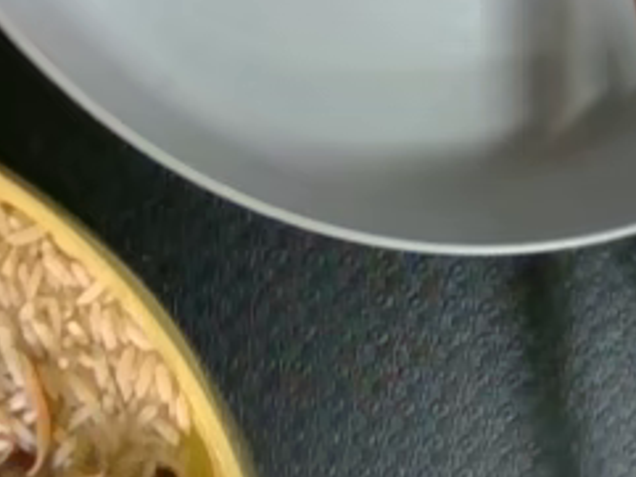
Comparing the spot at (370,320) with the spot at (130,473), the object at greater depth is the spot at (370,320).
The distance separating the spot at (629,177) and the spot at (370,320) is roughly 50 mm.
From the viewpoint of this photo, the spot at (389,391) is 160 mm away.
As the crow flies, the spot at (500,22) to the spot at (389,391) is 68 mm.
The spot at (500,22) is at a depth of 151 mm.
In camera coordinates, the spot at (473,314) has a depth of 160 mm.
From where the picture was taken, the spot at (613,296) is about 164 mm away.
